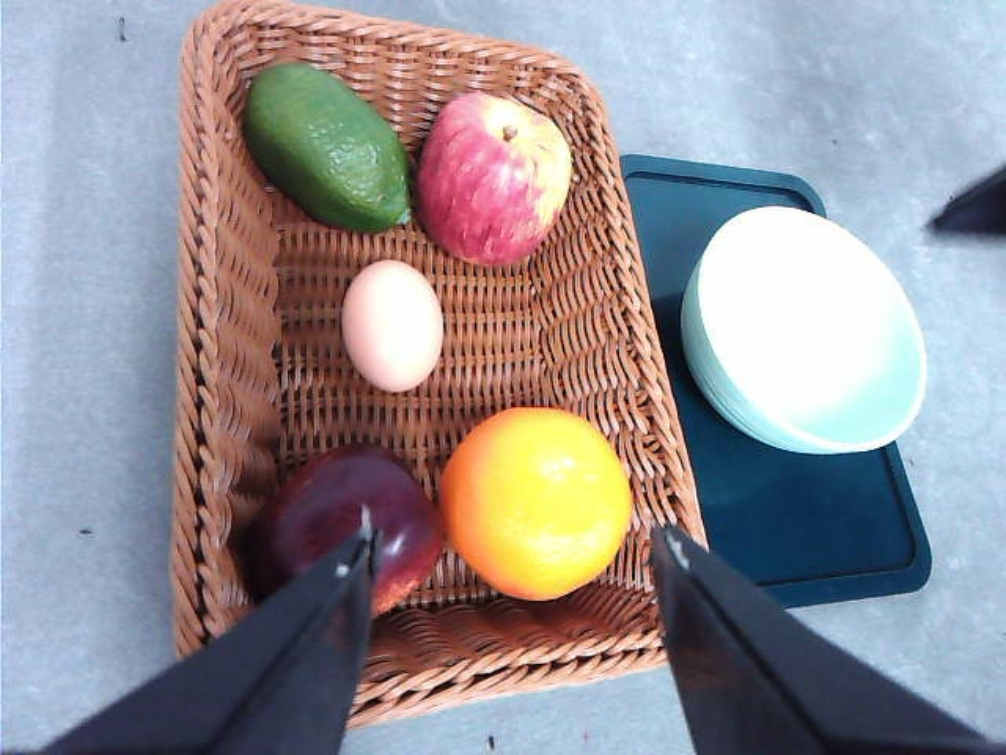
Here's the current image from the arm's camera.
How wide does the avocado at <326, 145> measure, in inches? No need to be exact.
The width of the avocado at <326, 145> is 2 inches.
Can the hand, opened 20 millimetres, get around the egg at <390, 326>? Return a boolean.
false
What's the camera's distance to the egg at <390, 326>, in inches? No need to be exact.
The egg at <390, 326> is at a depth of 12 inches.
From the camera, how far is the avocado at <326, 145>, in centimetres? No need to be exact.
The range from the camera to the avocado at <326, 145> is 31 centimetres.
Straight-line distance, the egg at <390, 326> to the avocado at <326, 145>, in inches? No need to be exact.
The Euclidean distance from the egg at <390, 326> to the avocado at <326, 145> measures 3 inches.
